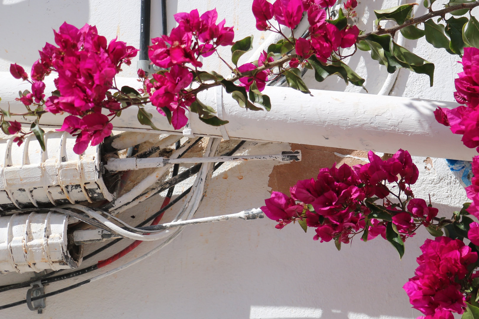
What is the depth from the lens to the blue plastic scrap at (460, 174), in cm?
333.2
